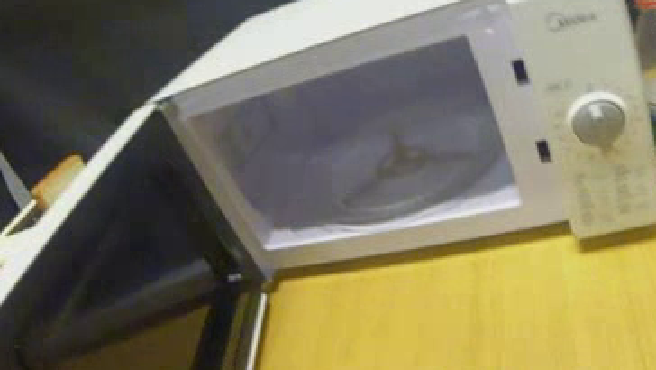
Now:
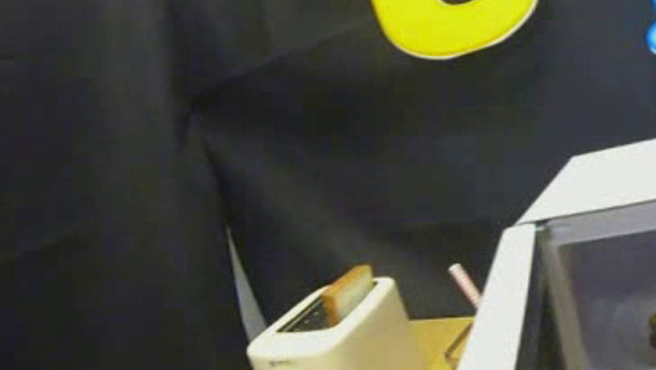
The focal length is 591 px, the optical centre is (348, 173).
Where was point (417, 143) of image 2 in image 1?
[120, 31]
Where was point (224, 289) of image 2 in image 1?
[0, 199]
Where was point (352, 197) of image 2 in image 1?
[84, 90]
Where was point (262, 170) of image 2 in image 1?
[1, 81]
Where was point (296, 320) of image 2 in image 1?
[22, 221]
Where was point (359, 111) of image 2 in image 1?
[66, 10]
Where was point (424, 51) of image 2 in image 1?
out of view
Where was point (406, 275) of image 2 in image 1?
hidden
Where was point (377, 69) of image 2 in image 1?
out of view
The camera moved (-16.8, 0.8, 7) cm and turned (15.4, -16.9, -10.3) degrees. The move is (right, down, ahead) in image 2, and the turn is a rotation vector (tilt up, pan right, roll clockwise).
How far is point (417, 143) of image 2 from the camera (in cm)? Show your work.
In image 1: (120, 31)
Lens distortion: too large to triangulate
Estimated depth ≈ 92.8 cm
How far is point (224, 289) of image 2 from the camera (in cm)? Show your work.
In image 1: (0, 199)
Lens distortion: too large to triangulate
Estimated depth ≈ 112.3 cm
